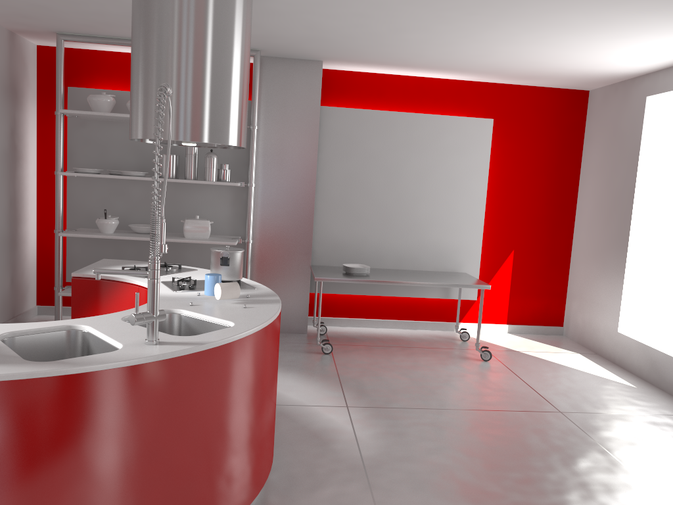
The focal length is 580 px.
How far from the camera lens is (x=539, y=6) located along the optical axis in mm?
3471

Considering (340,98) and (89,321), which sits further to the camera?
(340,98)

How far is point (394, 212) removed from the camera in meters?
5.71

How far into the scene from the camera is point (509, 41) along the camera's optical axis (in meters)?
4.29

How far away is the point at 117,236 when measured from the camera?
4.93m

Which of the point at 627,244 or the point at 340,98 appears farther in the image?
the point at 340,98

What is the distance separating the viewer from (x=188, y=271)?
3.62 metres

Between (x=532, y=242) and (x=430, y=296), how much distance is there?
1306mm

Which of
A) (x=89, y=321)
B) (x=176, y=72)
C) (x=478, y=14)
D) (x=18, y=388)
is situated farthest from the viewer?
(x=478, y=14)

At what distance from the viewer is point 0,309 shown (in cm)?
506

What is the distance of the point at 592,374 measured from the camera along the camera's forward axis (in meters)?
4.99

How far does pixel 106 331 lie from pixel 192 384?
0.41 metres

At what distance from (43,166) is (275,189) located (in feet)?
7.46

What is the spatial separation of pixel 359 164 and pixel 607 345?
2.90 m

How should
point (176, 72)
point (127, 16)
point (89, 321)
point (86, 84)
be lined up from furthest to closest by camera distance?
1. point (86, 84)
2. point (127, 16)
3. point (176, 72)
4. point (89, 321)

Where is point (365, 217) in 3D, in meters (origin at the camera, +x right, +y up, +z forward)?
(0.29, 0.34, 5.69)

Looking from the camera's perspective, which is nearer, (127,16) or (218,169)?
(127,16)

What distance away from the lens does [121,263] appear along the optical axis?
3.79 meters

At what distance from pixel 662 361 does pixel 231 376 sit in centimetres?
392

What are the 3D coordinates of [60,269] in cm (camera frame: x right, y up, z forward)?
(-244, -15, 516)

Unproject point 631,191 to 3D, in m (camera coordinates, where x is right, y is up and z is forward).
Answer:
(2.65, 0.54, 5.22)

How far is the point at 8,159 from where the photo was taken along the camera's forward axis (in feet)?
16.6

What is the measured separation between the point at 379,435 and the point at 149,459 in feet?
5.95
